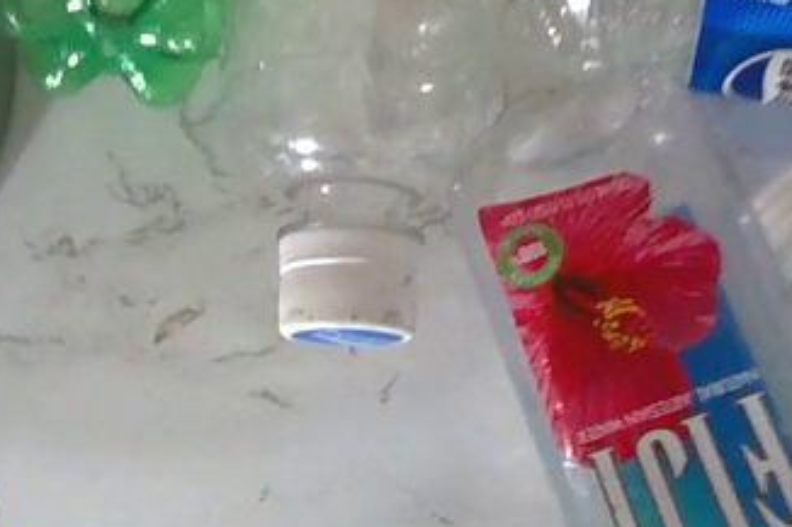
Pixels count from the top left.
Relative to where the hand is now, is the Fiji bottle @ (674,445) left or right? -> right
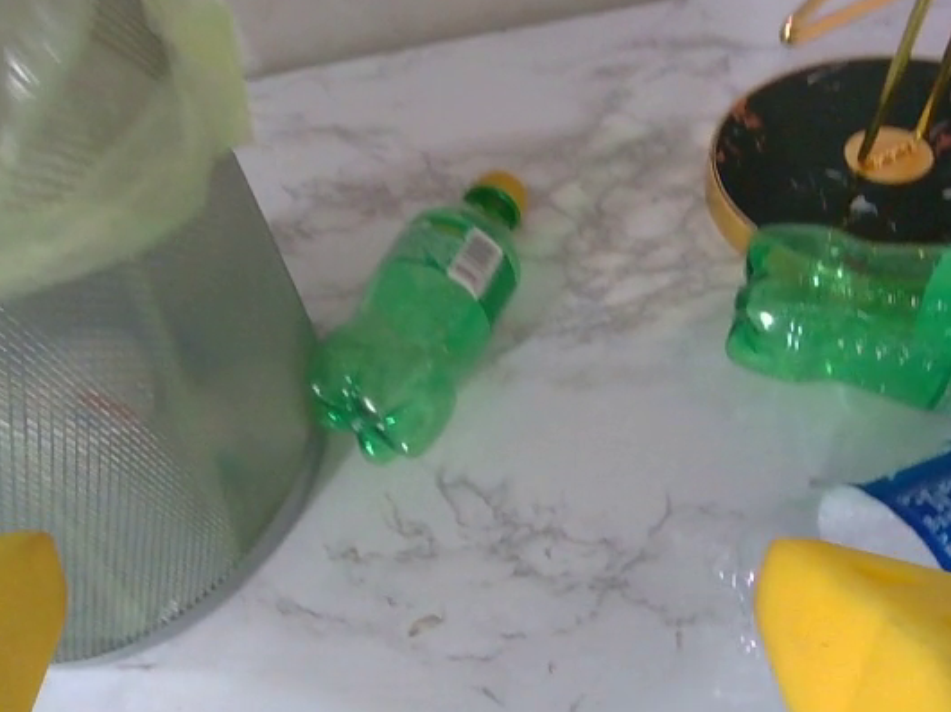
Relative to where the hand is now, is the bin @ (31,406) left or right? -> left
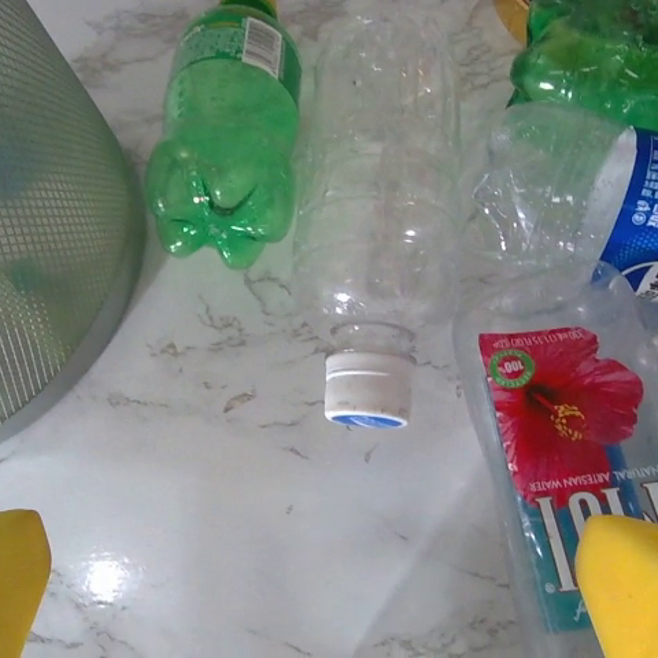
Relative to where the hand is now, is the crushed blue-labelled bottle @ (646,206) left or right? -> right
